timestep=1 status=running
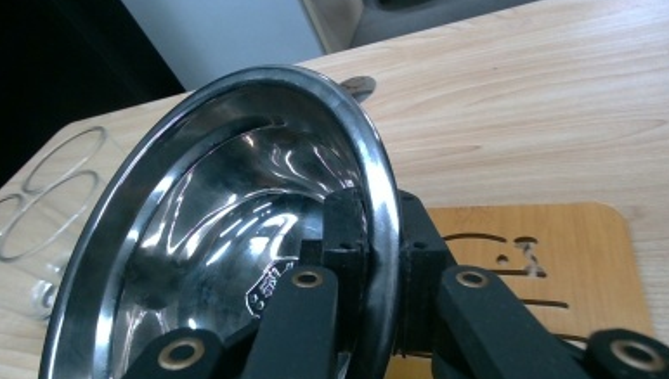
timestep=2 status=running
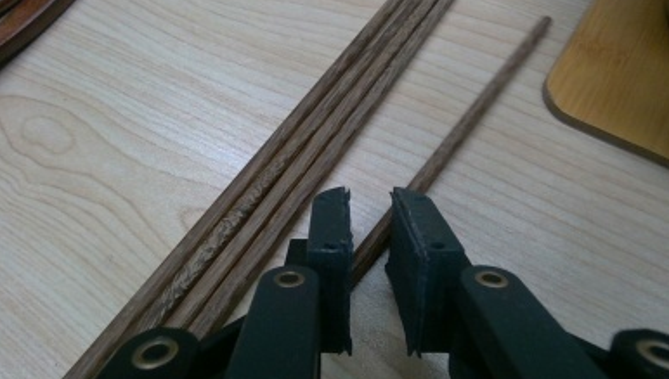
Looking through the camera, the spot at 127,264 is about 0.1 meters away.
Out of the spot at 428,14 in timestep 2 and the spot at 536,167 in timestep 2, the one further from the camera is the spot at 428,14 in timestep 2.
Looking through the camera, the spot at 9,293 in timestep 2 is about 0.1 meters away.
